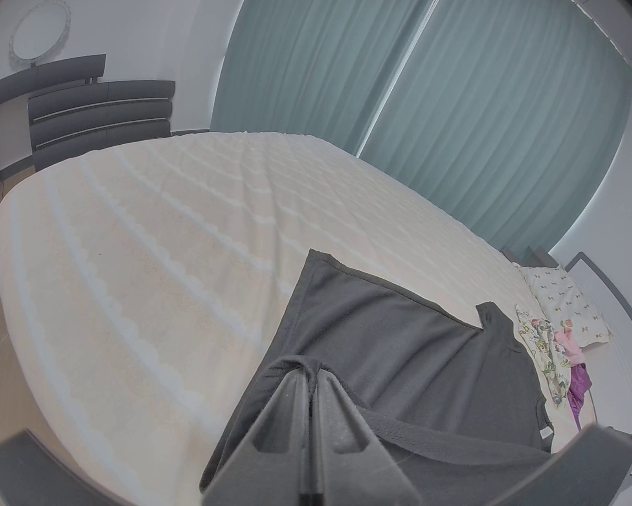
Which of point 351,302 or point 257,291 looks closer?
point 257,291

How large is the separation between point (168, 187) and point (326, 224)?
29.1 centimetres

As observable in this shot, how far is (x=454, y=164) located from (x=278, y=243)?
5.125 ft

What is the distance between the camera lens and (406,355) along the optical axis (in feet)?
0.688

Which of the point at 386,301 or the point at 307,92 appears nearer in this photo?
the point at 386,301

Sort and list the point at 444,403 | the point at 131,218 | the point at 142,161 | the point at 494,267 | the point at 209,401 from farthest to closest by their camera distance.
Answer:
the point at 494,267 → the point at 142,161 → the point at 131,218 → the point at 444,403 → the point at 209,401

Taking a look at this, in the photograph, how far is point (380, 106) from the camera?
126.6cm

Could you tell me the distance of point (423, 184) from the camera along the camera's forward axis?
1.406 meters

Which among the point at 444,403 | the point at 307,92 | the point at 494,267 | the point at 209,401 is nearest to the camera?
the point at 209,401

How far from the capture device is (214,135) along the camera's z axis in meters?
0.550

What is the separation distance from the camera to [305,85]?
1377mm

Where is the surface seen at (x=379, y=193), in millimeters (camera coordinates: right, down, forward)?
(234, -219, 724)

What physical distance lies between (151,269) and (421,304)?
1.210ft

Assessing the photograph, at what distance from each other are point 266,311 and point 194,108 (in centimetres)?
224.9

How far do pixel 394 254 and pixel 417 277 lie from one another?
6.6cm

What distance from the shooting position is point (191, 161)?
0.387 meters

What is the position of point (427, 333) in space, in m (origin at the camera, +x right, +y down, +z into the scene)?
(0.156, 0.110, 0.251)

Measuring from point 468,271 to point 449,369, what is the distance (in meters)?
0.436

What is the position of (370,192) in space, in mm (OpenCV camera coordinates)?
(185, -205, 675)

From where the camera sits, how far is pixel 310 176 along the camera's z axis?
56.7cm

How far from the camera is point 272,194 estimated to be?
37.8cm

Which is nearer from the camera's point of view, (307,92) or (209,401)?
(209,401)

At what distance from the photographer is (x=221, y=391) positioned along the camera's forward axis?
0.126 meters
